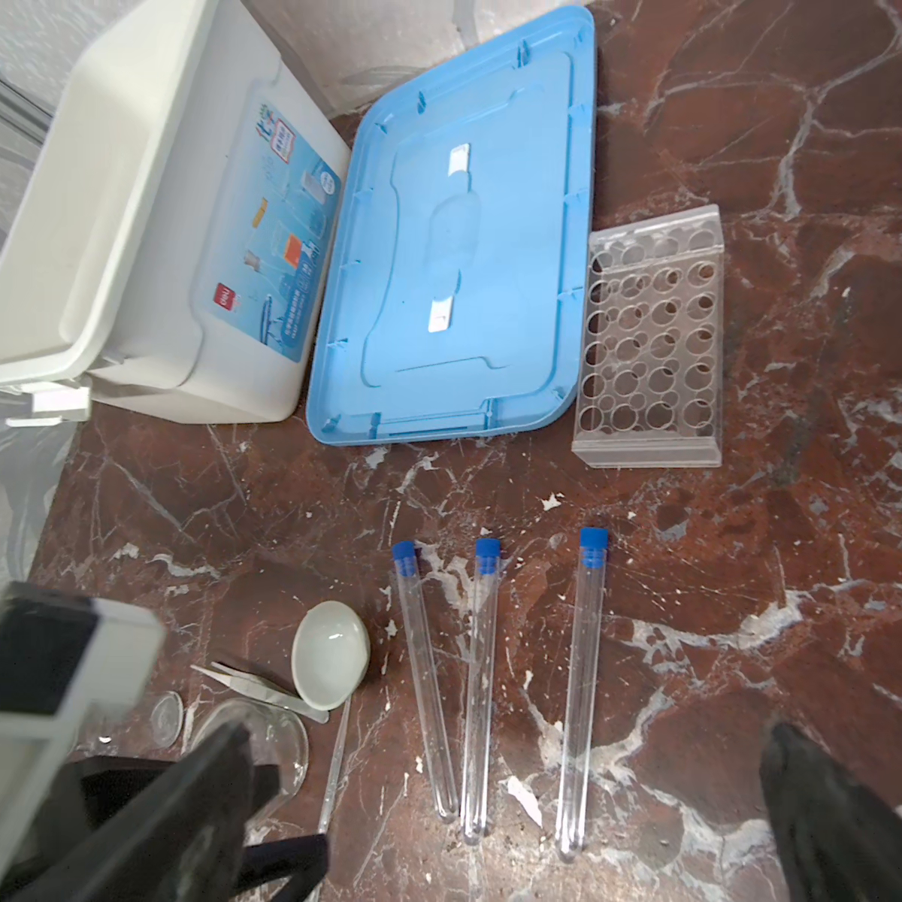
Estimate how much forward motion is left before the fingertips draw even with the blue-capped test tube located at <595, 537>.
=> 7.1 inches
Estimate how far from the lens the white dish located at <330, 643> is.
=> 14.2 inches
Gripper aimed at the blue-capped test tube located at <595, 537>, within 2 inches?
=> nope
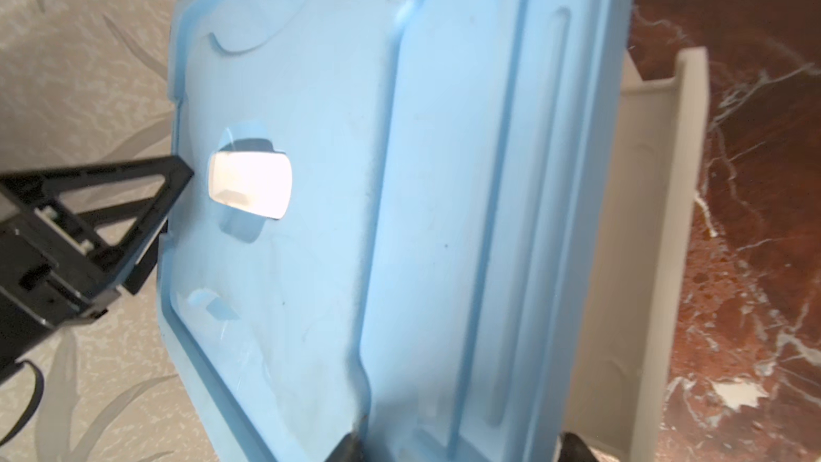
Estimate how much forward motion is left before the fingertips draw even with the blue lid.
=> 1.5 inches
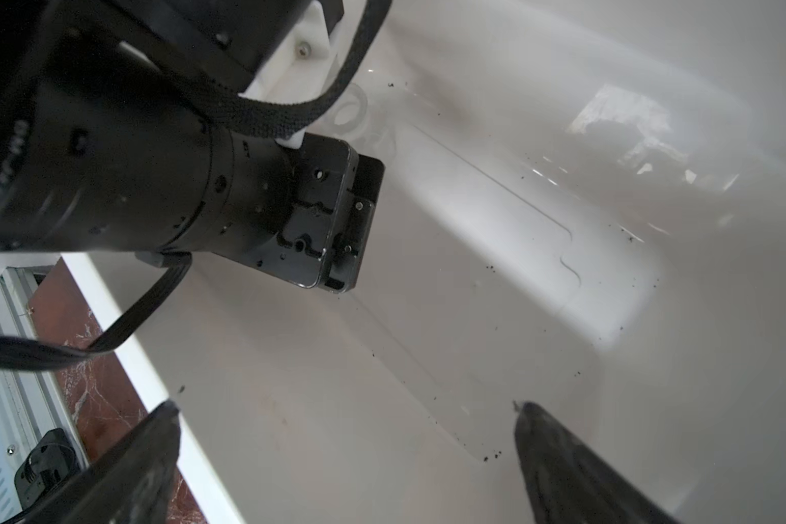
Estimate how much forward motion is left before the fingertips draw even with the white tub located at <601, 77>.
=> 4.1 inches
